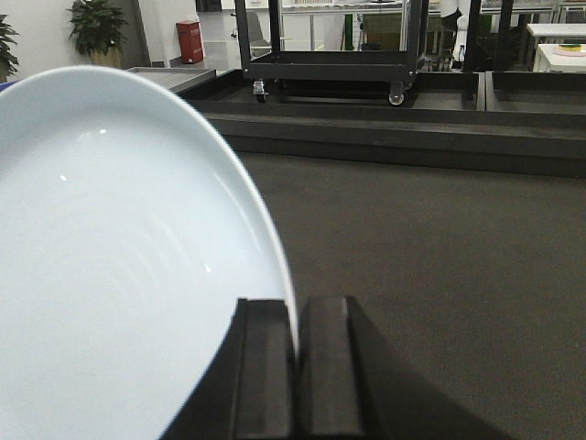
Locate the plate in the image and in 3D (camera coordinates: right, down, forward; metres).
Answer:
(120,276), at (-0.064, 0.027, 0.169)

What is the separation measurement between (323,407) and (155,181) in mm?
115

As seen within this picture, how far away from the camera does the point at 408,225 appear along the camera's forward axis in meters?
0.768

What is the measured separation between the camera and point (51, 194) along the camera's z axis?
0.583 ft

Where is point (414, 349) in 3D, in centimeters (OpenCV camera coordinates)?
(14.2, 16.9, 52.9)

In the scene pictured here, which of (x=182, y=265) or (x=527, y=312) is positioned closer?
(x=182, y=265)

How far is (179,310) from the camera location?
163 millimetres

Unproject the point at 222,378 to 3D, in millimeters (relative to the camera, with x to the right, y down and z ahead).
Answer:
(-12, 31, 81)

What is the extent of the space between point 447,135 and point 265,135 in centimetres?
39.6

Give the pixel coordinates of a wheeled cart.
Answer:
(330, 60)

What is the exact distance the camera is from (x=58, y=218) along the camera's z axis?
177 millimetres

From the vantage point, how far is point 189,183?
0.165 metres

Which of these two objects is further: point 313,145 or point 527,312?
point 313,145

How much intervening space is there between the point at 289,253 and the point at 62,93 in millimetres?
561

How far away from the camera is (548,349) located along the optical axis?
51.6 cm

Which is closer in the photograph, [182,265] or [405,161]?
[182,265]

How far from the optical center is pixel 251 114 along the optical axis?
1349 mm

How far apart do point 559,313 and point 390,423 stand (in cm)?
60.3

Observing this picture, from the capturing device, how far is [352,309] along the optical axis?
10.6 centimetres
